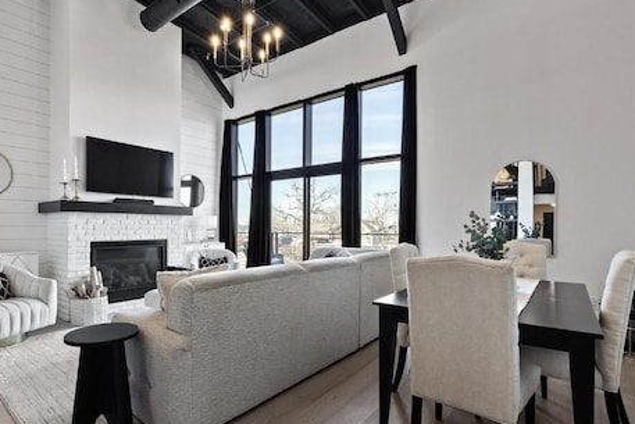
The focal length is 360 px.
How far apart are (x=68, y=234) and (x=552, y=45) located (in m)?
6.06

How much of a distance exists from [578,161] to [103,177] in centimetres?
567

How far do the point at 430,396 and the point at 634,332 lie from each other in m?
2.87

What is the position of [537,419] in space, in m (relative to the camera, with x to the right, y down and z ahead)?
(1.30, 1.25, 2.24)

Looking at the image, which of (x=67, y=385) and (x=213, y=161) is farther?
(x=213, y=161)

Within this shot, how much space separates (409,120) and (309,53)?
2.38 metres

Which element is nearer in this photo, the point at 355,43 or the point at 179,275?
the point at 179,275

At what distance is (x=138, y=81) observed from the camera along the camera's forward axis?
5.16 meters

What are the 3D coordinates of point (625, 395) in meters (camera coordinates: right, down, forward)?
(2.10, 1.27, 2.63)

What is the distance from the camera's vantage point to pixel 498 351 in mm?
1547

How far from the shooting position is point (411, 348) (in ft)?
5.76

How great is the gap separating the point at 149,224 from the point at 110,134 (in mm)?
1359

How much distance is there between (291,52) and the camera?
262 inches

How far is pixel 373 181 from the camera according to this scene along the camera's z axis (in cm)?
574

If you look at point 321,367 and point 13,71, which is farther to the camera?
point 13,71

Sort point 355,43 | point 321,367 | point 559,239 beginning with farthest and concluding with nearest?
point 355,43, point 559,239, point 321,367

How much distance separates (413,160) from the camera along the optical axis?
17.0ft

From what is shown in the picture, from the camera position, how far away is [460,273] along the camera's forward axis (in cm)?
158

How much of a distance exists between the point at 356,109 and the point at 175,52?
3008mm

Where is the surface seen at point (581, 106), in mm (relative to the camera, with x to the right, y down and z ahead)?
(2761, -1105, 4118)

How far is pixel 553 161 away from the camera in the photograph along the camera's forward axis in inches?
168

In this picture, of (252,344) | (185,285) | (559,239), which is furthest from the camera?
(559,239)

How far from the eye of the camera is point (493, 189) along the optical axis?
15.1 feet
